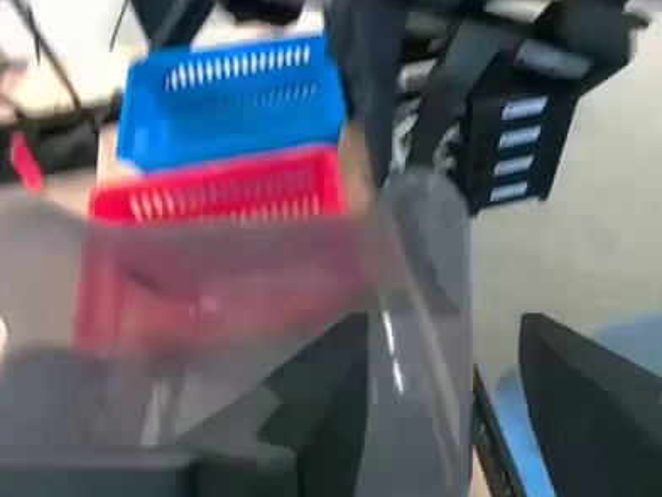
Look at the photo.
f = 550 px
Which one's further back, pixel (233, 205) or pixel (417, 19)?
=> pixel (233, 205)
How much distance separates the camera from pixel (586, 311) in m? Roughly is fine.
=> 1.3 meters
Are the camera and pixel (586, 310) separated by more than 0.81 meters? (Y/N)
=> Y
